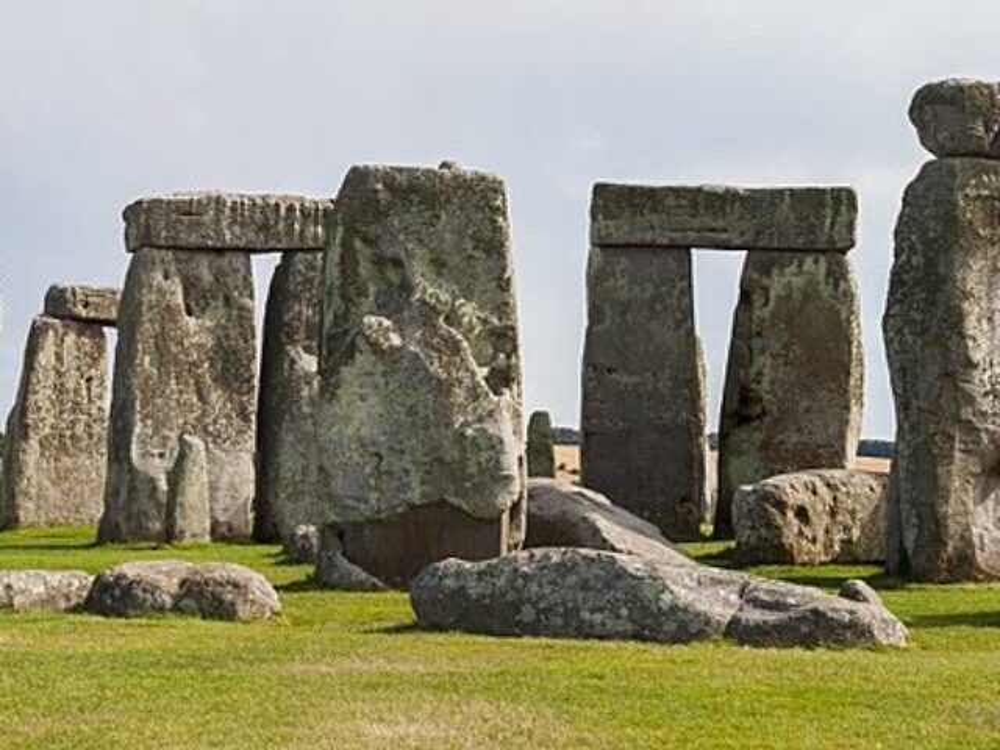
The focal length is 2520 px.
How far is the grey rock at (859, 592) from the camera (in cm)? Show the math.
Edge pixels: (838, 592), (884, 602)
Actual span: about 29.1 cm
Apparent span = sqrt((884 - 838)^2 + (602 - 592)^2) = 47 px
Distance from the camera = focal length * actual span / apparent span = 2520 * 29.1 / 47 = 1560.3 cm
